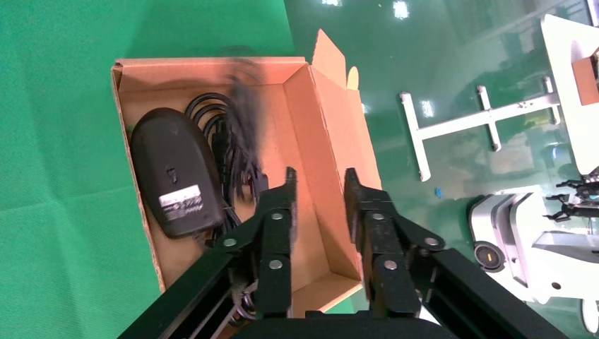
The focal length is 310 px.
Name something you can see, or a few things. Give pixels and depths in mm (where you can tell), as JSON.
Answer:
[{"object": "mouse", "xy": [173, 179], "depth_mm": 244}, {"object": "data cable", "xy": [224, 151]}, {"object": "box wall", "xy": [325, 155], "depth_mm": 329}]

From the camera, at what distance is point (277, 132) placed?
0.348 metres

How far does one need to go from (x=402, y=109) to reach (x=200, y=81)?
1.430 meters

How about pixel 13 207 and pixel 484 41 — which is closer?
pixel 13 207

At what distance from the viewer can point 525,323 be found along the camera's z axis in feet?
0.225

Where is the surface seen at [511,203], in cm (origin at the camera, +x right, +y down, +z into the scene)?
(110.9, 16.0, 161.7)

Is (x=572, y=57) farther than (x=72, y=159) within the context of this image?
Yes

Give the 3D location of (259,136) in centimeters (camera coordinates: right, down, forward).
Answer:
(-4.5, -3.9, 33.5)

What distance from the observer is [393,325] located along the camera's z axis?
2.47 inches

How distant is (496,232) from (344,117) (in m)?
1.608

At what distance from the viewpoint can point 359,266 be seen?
323 millimetres

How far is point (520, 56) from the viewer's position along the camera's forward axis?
2341mm

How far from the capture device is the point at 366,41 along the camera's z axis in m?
1.470

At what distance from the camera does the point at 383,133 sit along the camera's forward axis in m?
1.466

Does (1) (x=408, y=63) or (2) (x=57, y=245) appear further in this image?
(1) (x=408, y=63)

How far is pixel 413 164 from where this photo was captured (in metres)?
1.563

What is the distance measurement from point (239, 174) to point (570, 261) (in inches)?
69.04

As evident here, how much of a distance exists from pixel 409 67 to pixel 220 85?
154.7 cm
